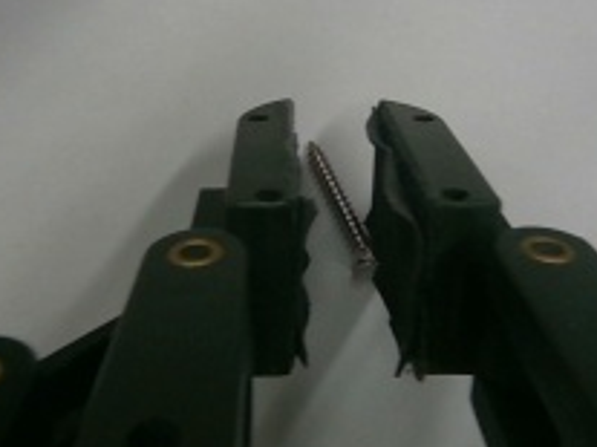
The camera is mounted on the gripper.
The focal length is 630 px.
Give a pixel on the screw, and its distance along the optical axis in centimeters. (x=338, y=209), 11 centimetres
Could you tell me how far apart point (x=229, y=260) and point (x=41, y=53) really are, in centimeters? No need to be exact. ~7 centimetres
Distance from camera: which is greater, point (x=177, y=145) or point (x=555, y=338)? Point (x=177, y=145)
